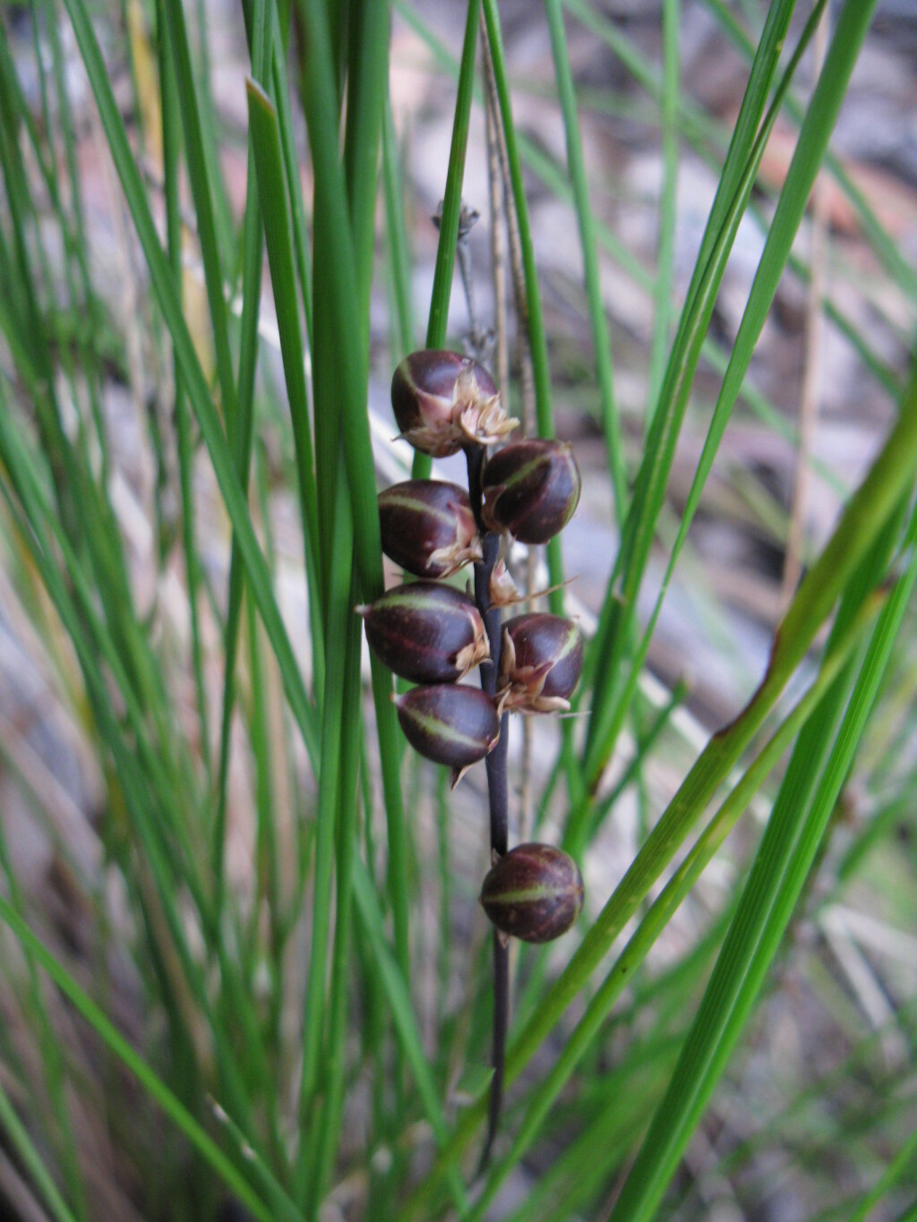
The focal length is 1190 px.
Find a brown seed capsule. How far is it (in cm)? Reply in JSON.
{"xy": [425, 632], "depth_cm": 8.4}
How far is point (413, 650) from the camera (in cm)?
8.4
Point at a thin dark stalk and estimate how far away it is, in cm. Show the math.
Position in the image: (495, 793)
Opposite edges: (475, 446), (485, 1165)
Size in pixels = √((485 - 475)² + (1165 - 446)²) = 719 px
True size ≈ 5.7 cm
Distance from the camera = focal length · true size / size in pixels = 1190 · 5.7 / 719 = 9.4 cm
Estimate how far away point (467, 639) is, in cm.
8.7
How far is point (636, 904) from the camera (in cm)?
8.4
